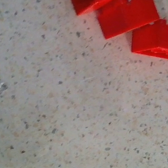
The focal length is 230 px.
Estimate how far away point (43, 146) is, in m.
0.162
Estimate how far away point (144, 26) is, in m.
0.181
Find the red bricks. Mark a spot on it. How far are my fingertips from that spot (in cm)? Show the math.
Where the fingertips would meet: pixel (72, 154), depth ≈ 9.3 cm
Red bricks: pixel (128, 17), depth ≈ 15.8 cm
Ahead = object depth − fingertip depth = 15.8 − 9.3 = 6.5 cm
Right of the fingertips ≈ 4.0 cm
Down from the fingertips ≈ -7.0 cm
Straight-line distance = √(ahead² + right² + down²) = √(6.5² + 4.0² + (-7.0)²) = 10.4 cm
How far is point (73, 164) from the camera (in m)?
0.169
